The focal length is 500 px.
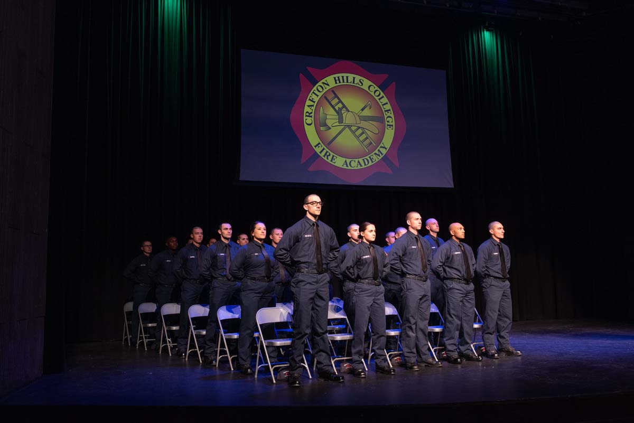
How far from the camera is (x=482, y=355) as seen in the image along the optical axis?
6.53 metres

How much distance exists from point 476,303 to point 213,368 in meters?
6.96

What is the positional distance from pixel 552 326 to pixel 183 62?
9.01 meters

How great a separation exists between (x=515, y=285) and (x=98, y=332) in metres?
8.75

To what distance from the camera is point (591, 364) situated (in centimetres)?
569

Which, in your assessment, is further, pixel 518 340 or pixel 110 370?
pixel 518 340

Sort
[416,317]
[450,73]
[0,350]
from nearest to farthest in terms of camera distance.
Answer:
[0,350] < [416,317] < [450,73]

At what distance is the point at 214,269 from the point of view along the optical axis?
6641 mm

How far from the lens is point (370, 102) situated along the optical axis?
394 inches

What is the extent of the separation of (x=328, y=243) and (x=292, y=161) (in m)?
4.20

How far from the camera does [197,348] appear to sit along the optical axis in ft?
20.6

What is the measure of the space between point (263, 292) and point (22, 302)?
2475 millimetres

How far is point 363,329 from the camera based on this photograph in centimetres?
553

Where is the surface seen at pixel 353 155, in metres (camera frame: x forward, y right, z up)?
(9.68, 0.71, 1.08)

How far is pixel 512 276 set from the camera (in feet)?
37.3

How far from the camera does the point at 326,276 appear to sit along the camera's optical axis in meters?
5.23

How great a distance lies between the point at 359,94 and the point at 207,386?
6758 millimetres

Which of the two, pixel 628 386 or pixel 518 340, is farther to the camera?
pixel 518 340

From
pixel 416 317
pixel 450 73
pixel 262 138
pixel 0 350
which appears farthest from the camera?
pixel 450 73

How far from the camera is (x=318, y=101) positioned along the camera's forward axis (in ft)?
31.8

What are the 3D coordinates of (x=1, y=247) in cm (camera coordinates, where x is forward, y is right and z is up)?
(456, -288, -33)

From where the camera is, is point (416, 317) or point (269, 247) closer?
point (416, 317)

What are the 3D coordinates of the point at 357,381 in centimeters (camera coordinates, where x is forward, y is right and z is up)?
(509, 41, -173)
